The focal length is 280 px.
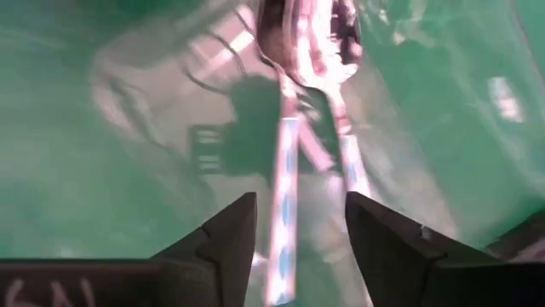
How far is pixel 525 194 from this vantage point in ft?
0.569

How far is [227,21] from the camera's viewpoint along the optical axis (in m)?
0.149

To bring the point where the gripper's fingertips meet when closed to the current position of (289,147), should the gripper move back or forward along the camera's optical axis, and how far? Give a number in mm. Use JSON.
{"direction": "forward", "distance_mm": 53}

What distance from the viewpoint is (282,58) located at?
143 millimetres

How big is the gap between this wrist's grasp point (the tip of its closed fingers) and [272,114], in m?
0.067

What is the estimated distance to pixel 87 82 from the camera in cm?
15.4

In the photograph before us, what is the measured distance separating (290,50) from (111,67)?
0.100 m

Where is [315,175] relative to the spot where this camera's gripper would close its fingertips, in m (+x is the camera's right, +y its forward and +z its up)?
(0.015, 0.057, 0.006)

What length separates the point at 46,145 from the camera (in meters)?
0.161

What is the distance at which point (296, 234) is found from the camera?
172 mm

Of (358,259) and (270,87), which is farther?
(270,87)

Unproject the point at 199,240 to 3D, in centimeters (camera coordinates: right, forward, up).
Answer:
(-1.8, 6.6, -2.0)

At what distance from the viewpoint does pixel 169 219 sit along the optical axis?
0.566 ft

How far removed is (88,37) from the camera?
15.0cm

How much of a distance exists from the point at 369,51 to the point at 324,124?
0.047 meters

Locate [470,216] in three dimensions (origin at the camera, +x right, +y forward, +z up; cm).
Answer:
(12.6, 17.5, -3.9)

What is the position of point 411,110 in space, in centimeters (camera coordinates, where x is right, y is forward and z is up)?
(8.1, 16.2, 2.6)

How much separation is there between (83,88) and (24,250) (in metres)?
0.111

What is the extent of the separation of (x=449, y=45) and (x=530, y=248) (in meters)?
0.139

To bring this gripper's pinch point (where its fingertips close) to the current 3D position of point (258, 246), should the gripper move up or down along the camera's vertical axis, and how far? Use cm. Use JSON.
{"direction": "down", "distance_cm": 3.9}

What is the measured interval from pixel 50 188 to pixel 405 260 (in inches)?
7.66

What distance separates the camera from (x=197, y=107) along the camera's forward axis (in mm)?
158

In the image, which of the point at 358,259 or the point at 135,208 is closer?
the point at 358,259

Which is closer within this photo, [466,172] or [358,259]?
[358,259]

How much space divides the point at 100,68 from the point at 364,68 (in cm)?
14.8
